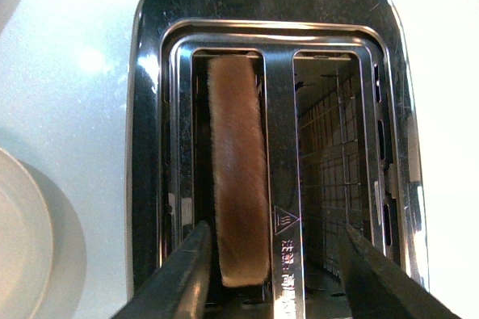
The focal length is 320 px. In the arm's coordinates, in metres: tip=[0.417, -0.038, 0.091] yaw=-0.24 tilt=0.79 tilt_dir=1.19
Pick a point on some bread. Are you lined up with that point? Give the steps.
Bread: pixel (236, 166)
Where the gripper would land if lowered straight down: (248, 237)
Gap right in the picture ≈ -0.007 m
Gap up in the picture ≈ 0.032 m
Picture right, in the arm's axes = (cos(yaw), sin(yaw)) = (cos(-0.24), sin(-0.24)) = (0.971, -0.238)
Picture up, in the arm's axes = (-sin(yaw), cos(yaw)) = (0.238, 0.971)
Move = gap right × picture right + gap up × picture up = -0.007 × (0.971, -0.238) + 0.032 × (0.238, 0.971) = (0.001, 0.033) m
New position = tip + move = (0.417, -0.038) + (0.001, 0.033) = (0.418, -0.005) m
Length of the move = √(0.001² + 0.033²) = 0.033 m
Lined up (within 0.02 m)? 0.033 ≥ 0.02, so no
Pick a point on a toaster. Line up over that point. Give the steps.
Toaster: pixel (269, 14)
Where the gripper would land if lowered straight down: (248, 237)
Gap right in the picture ≈ 0.006 m
Gap up in the picture ≈ 0.114 m
Picture right, in the arm's axes = (cos(yaw), sin(yaw)) = (cos(-0.24), sin(-0.24)) = (0.971, -0.238)
Picture up, in the arm's axes = (-sin(yaw), cos(yaw)) = (0.238, 0.971)
Move = gap right × picture right + gap up × picture up = 0.006 × (0.971, -0.238) + 0.114 × (0.238, 0.971) = (0.033, 0.109) m
New position = tip + move = (0.417, -0.038) + (0.033, 0.109) = (0.450, 0.071) m
Length of the move = √(0.033² + 0.109²) = 0.114 m
Lined up before moving (within 0.02 m)? 0.114 ≥ 0.02, so no
